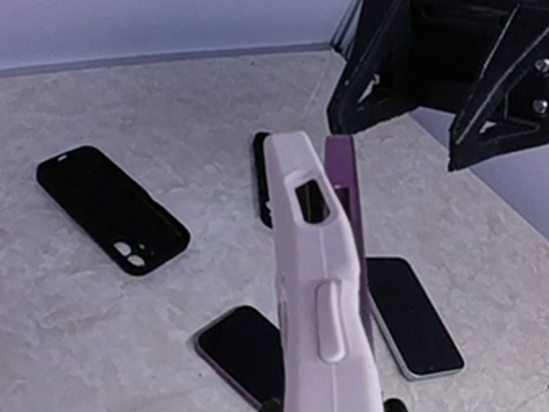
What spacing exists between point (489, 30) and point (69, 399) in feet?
1.162

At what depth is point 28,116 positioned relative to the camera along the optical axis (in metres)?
0.570

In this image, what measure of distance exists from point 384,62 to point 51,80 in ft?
1.621

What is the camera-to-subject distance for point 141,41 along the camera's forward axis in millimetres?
744

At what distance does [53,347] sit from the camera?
403mm

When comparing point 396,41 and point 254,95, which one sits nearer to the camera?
point 396,41

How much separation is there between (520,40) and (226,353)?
330 millimetres

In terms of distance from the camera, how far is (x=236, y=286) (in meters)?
0.514

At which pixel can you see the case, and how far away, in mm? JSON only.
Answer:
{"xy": [325, 332], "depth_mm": 79}

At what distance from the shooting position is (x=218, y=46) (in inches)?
33.24

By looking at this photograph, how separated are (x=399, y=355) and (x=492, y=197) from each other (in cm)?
37.4

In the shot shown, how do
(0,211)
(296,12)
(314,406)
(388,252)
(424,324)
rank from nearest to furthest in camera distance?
1. (314,406)
2. (0,211)
3. (424,324)
4. (388,252)
5. (296,12)

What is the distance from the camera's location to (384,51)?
0.816 ft

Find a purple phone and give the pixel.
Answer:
[350, 188]

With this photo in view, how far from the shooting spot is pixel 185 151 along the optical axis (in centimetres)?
62.4

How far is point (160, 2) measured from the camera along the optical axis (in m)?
0.719

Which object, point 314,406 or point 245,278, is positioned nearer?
point 314,406

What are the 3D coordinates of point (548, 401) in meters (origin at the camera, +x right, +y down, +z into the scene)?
(0.275, 0.208, 0.527)

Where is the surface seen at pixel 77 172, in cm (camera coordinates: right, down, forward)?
(-18.8, -2.9, 53.1)
